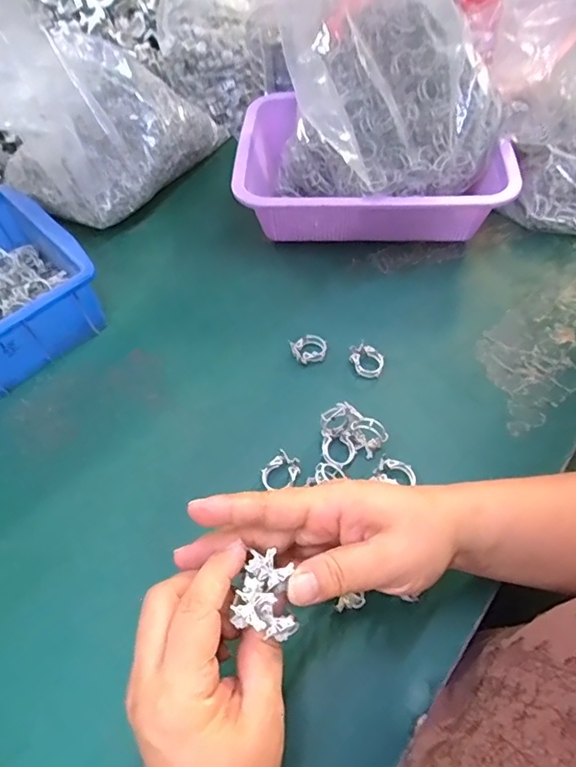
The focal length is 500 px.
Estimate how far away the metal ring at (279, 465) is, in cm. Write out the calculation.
Endpoints: (264, 488), (298, 459)
Physical span ≈ 3.4 cm
Apparent span = sqrt((298 - 264)^2 + (488 - 459)^2) = 45 px
Depth = focal length * physical span / apparent span = 500 * 3.4 / 45 = 37.8 cm
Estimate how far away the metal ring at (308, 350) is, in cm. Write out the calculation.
Endpoints: (290, 348), (327, 348)
Physical span ≈ 3.3 cm
Apparent span = 327 - 290 = 37 px
Depth = focal length * physical span / apparent span = 500 * 3.3 / 37 = 44.6 cm
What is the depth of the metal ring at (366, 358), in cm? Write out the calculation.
Endpoints: (363, 342), (363, 378)
Physical span ≈ 3.2 cm
Apparent span = 378 - 342 = 36 px
Depth = focal length * physical span / apparent span = 500 * 3.2 / 36 = 44.4 cm
